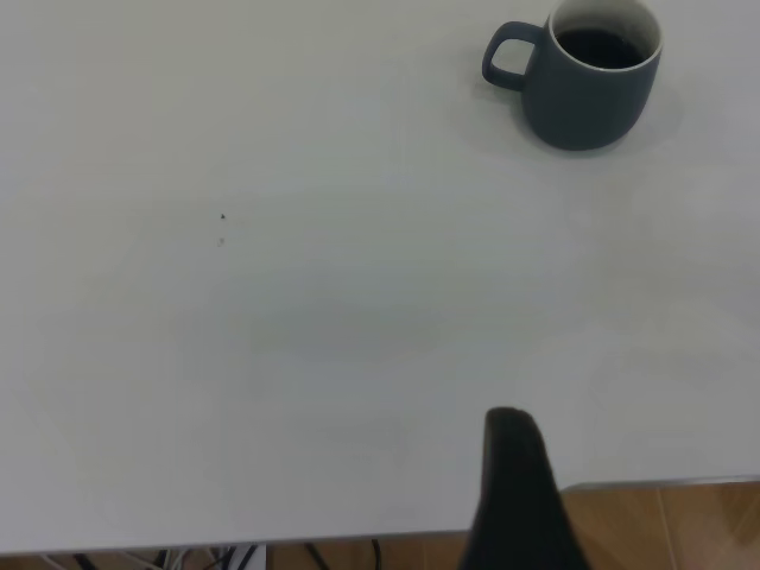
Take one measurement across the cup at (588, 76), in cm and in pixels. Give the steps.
Real size ≈ 13.0 cm
Endpoints: (483, 76), (654, 76)
Size in pixels = 654 - 483 = 171 px
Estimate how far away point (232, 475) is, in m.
0.460
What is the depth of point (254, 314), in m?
0.508
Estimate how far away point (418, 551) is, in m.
1.298
